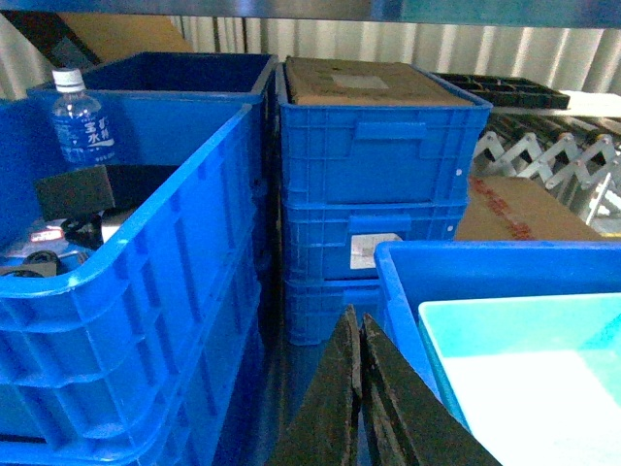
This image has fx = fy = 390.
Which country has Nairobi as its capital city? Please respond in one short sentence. Nairobi is the capital city of Kenya.
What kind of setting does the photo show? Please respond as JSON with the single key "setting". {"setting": "storage area"}
Depth-wise, the tall blue crate near [147, 321] or the spot at [36, 261]: which comes first? the tall blue crate near [147, 321]
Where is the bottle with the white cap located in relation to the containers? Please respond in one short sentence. The bottle is in the blue bin on the left.
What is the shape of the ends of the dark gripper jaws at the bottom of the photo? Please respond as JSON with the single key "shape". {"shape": "pointed"}
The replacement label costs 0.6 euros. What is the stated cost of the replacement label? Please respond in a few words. 0.6 euros
